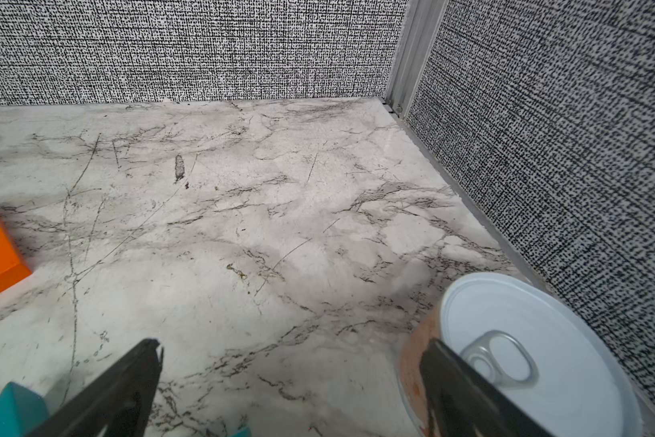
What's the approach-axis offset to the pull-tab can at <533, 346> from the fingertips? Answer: roughly 2.1cm
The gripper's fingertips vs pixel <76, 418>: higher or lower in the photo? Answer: higher
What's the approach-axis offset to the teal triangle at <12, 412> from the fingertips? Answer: roughly 0.7cm
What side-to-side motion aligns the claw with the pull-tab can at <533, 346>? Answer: right 10.8cm
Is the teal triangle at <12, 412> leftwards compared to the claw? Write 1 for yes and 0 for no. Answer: 1
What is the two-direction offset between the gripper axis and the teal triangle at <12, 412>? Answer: left 12.9cm / down 4.6cm
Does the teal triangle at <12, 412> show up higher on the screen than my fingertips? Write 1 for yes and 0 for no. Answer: 0
